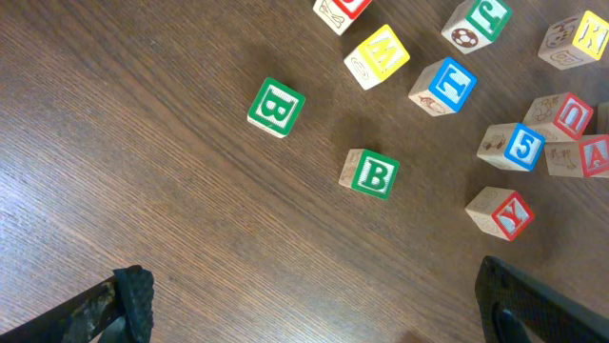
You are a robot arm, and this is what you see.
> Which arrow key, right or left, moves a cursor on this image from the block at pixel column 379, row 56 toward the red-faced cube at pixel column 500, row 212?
Right
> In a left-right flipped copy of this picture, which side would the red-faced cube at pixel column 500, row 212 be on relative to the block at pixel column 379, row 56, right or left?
Left
